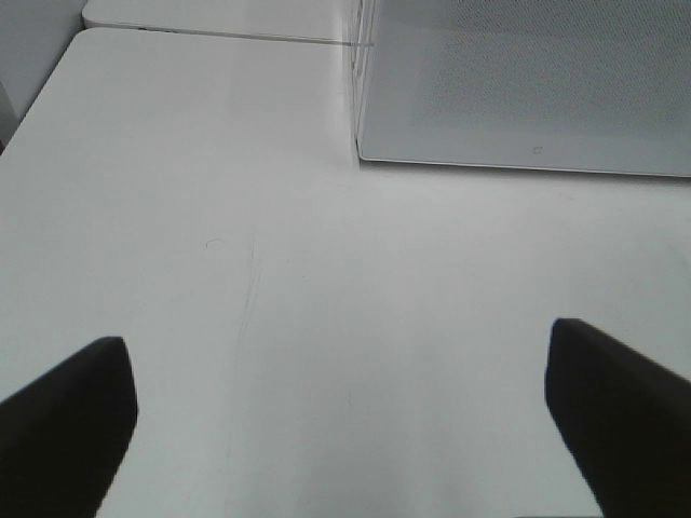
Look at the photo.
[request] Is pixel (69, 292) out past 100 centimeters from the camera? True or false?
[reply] false
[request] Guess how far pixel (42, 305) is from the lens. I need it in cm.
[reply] It's roughly 40.9 centimeters from the lens.
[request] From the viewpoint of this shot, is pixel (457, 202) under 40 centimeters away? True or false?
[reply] false
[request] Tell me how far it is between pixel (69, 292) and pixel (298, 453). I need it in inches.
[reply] Roughly 8.6 inches in a straight line.
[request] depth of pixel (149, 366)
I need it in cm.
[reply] 38.2 centimeters or so.
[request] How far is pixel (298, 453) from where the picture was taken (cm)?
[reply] Its depth is about 34.8 centimeters.
